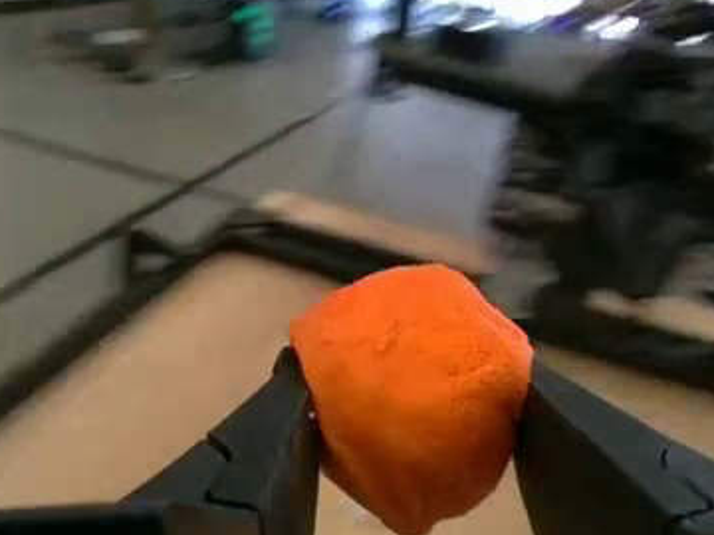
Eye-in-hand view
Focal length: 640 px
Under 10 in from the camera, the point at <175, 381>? no
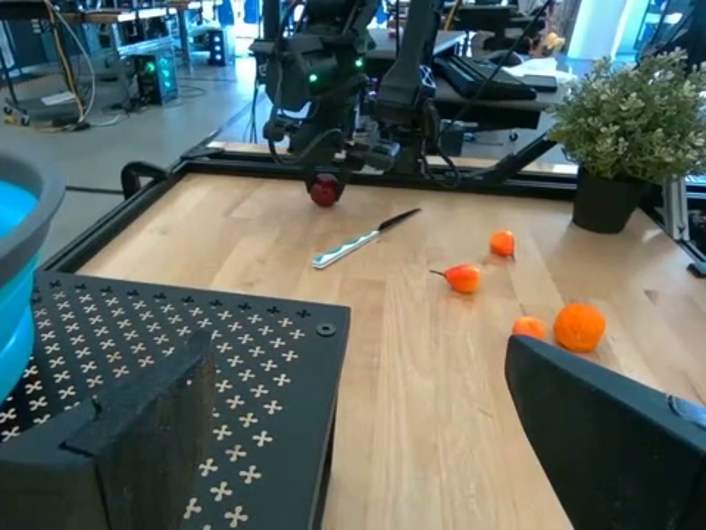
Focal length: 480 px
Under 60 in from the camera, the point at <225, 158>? yes
